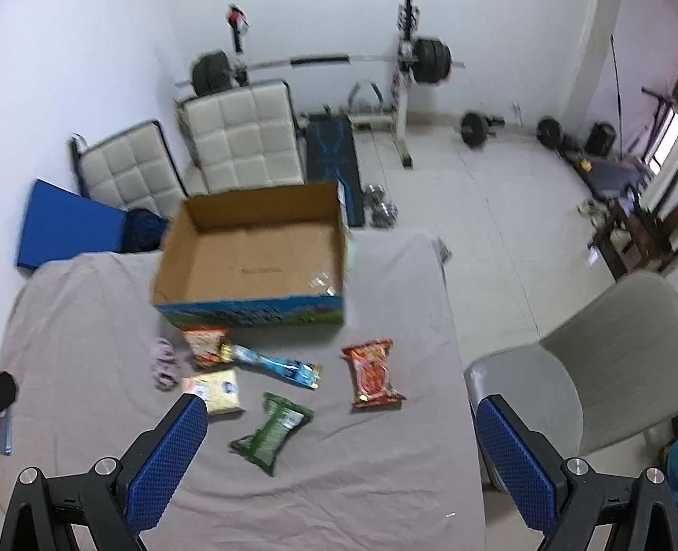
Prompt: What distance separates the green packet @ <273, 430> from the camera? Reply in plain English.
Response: The distance between the lens and the green packet @ <273, 430> is 17.1 in.

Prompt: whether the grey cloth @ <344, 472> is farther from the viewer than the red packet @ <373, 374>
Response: Nope.

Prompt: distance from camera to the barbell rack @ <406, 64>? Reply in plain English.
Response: As far as I can tell, the barbell rack @ <406, 64> is 59.8 in from the camera.

